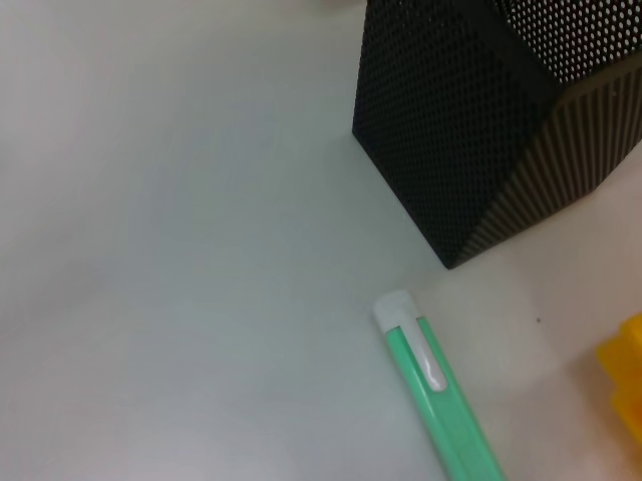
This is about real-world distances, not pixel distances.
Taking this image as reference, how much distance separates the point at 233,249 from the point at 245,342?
0.036m

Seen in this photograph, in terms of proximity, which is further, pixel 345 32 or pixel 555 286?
pixel 345 32

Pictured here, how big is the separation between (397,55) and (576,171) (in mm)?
68

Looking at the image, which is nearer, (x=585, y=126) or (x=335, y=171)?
(x=585, y=126)

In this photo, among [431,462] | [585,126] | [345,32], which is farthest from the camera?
[345,32]

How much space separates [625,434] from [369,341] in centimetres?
9.0

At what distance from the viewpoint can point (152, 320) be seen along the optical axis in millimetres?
216

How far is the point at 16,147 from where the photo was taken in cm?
24.1

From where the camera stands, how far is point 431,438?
0.202m

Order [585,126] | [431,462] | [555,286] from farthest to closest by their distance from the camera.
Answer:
[555,286] > [431,462] > [585,126]

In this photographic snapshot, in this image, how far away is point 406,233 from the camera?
0.756ft

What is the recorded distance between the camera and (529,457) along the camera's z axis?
0.660ft

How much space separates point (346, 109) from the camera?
0.251 m

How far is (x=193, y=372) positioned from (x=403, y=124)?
110 millimetres

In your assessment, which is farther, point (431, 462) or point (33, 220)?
point (33, 220)

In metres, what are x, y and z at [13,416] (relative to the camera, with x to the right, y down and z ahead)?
(-0.104, 0.058, 0.202)

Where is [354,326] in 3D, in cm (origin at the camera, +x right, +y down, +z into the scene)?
(1.0, 3.0, 21.7)

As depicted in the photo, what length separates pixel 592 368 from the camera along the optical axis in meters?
0.213

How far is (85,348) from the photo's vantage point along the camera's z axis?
0.694 ft

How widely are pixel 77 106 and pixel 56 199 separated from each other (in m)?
0.042

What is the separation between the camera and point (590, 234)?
0.232 m

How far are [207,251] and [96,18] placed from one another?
4.80 inches

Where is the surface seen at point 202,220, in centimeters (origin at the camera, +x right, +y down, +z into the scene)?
(-4.8, -0.8, 23.1)
